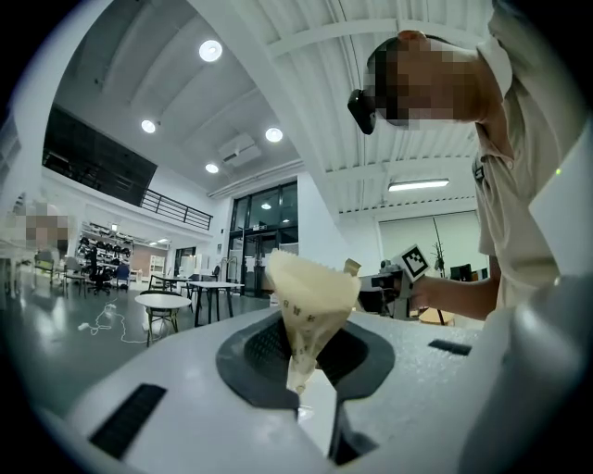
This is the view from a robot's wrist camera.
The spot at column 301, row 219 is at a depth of four hundred fifty-eight centimetres.
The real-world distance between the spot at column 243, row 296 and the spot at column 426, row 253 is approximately six hundred sixteen centimetres.
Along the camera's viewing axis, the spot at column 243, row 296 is four hundred seventy-nine centimetres out.
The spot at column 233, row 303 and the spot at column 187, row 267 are four hundred forty-two centimetres apart.
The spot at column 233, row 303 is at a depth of three hundred sixty-seven centimetres.
